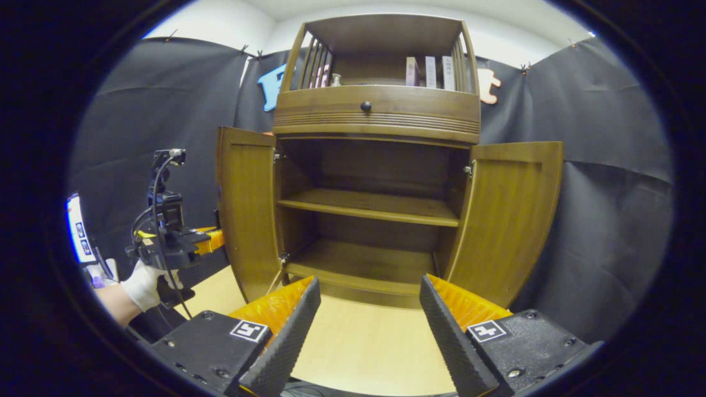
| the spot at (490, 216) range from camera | 31.6 cm |
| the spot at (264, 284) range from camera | 47.6 cm |
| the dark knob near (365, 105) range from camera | 43.7 cm |
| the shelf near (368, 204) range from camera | 60.5 cm |
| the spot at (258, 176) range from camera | 45.7 cm |
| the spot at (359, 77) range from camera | 78.8 cm |
